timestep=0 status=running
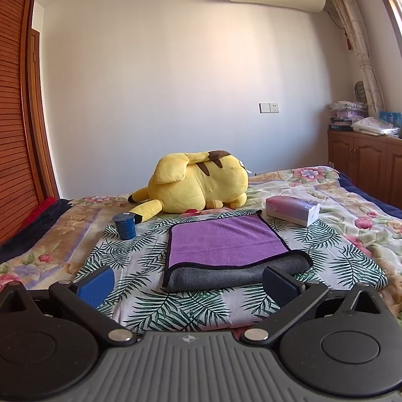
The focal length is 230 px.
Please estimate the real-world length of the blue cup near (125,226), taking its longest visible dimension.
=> It comes to about 0.08 meters.
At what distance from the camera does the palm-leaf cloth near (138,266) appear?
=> 0.51 meters.
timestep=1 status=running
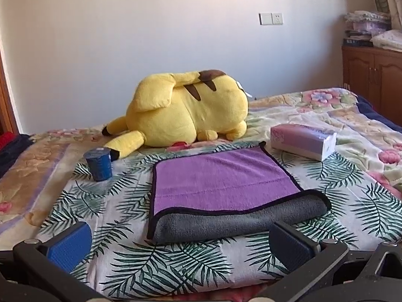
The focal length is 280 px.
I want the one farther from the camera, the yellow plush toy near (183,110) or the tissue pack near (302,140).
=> The yellow plush toy, I'd say.
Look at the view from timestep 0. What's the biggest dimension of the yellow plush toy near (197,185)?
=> About 0.38 meters.
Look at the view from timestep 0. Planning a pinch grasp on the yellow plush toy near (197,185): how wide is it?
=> I'd say 0.21 meters.
